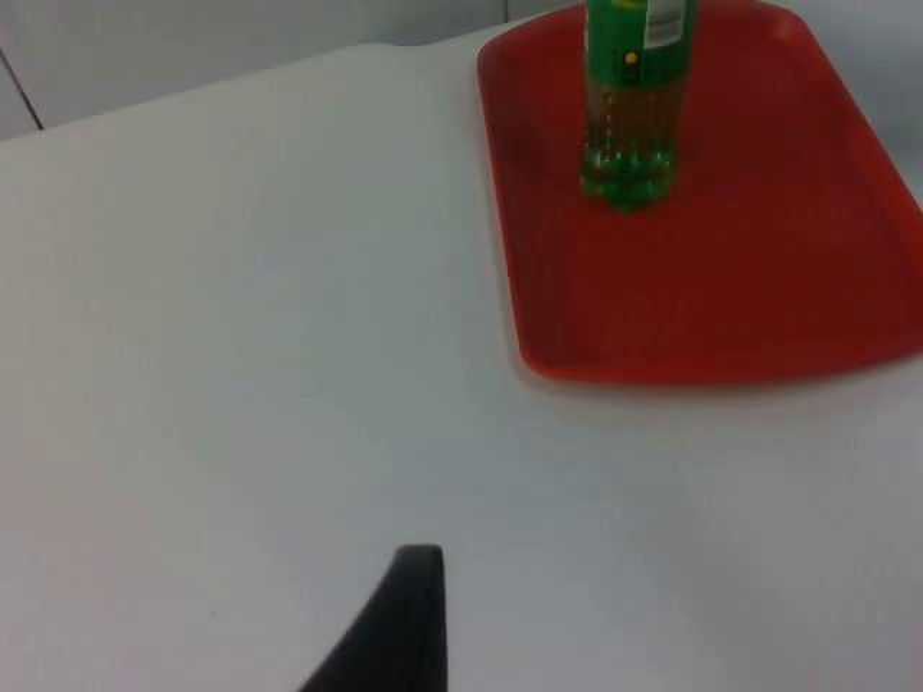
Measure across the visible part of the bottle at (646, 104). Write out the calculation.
Real size ~ 5.6 cm
Opposite edges: (586, 103), (680, 106)
Size in pixels = sqrt((680 - 586)**2 + (106 - 103)**2) = 94 px
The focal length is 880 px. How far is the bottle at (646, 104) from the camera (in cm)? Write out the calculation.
Depth = focal length * real size / size in pixels = 880 * 5.6 / 94 = 52.4 cm
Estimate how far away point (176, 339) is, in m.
0.538
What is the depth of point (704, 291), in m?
0.532
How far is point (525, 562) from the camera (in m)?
0.428
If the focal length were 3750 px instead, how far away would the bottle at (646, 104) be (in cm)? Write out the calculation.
Depth = focal length * real size / size in pixels = 3750 * 5.6 / 94 = 223.4 cm
